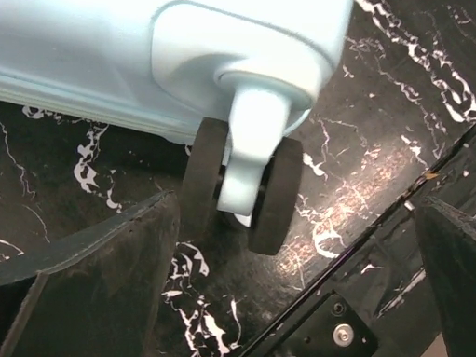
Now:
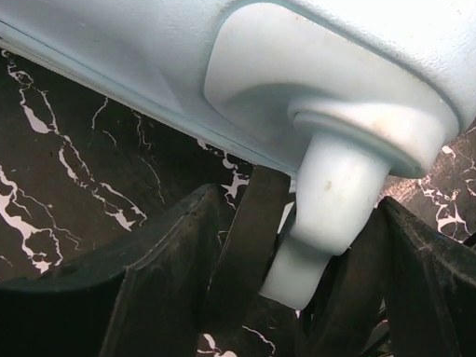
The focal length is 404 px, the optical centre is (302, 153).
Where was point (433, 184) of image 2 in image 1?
[308, 203]
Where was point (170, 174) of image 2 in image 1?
[55, 219]
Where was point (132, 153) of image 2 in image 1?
[17, 203]
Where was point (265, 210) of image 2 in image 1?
moved
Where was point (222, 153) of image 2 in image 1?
[105, 195]
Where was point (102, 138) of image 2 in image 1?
out of view
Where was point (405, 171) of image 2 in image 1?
moved
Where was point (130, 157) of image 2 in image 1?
[16, 207]
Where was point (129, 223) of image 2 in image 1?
hidden
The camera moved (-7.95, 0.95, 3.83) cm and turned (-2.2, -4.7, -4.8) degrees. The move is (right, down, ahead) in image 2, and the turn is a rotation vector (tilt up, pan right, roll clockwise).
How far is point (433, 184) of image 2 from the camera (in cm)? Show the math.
Same point in image 1: (308, 203)
Lens distortion: small
Without the rotation = (308, 203) rotated by (2.2, 4.7, 4.8) degrees = (338, 189)
Parallax in x = 338 - 433 = -95 px
Pixels from centre = 338 - 302 = 36 px
Depth = (focal length * move right - pixels from centre * move ahead) / parallax = (404 * (-7.95) - 36 * 3.83) / (-95) = (-3211.8 - 137.88) / (-95) = -3349.68 / (-95) = 35.3 cm
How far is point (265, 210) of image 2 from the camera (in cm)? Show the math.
Same point in image 1: it moved, so can't triangulate
Estimated depth: about 11.4 cm
